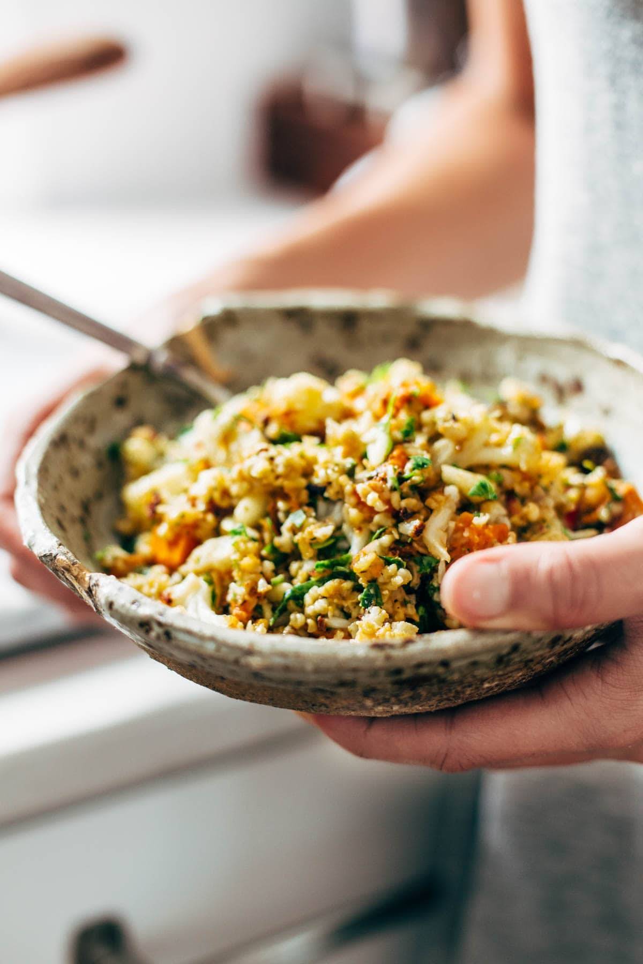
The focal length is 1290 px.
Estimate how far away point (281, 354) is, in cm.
44.4
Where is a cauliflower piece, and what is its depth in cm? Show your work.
Location: (302, 402)
Endpoints: (262, 393), (341, 411)
Size in the image = √((341 − 262)² + (411 − 393)²) = 81 px
Real size ≈ 2.3 cm
Depth = focal length × real size ÷ size in the image = 1290 × 2.3 ÷ 81 = 36.6 cm
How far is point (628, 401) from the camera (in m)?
0.386
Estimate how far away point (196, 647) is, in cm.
29.6
